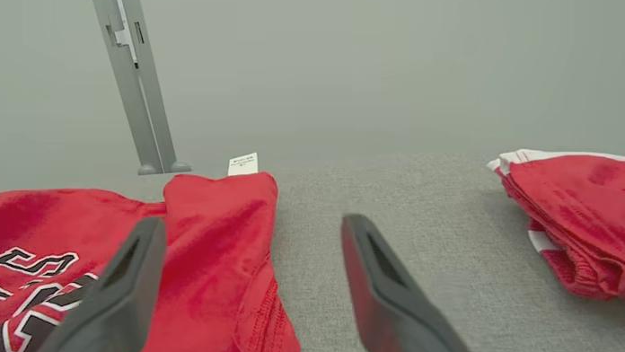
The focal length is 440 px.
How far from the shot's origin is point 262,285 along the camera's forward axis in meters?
0.273

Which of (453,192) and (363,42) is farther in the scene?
(363,42)

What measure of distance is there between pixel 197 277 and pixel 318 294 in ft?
0.267

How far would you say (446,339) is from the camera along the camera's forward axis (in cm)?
7.7

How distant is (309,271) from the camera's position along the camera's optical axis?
31.2 centimetres

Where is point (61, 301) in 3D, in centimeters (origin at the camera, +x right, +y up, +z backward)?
(-14.8, -7.5, -24.0)

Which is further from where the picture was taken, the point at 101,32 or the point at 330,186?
the point at 101,32

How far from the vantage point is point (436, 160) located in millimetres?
474

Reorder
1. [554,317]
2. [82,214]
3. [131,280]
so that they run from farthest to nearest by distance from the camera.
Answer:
[82,214] > [554,317] > [131,280]

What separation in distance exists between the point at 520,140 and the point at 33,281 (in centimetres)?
81.2

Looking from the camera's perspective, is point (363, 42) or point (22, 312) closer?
point (22, 312)

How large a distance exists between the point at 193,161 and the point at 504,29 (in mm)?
573

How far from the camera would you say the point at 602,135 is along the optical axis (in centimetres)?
86.6

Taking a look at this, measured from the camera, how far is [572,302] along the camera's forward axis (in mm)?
284

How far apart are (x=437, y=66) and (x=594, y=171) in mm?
497

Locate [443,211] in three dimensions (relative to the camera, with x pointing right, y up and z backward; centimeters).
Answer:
(10.3, -2.9, -37.8)

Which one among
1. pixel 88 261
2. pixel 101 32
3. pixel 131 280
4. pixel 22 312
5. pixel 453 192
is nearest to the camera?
pixel 131 280

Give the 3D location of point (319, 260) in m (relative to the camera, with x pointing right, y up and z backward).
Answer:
(0.004, -0.062, -0.323)

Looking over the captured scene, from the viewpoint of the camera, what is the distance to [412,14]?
0.753m

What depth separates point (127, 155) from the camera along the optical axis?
826 mm

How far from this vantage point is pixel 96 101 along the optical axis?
776 mm

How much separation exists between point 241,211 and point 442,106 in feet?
1.943

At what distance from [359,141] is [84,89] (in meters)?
0.514
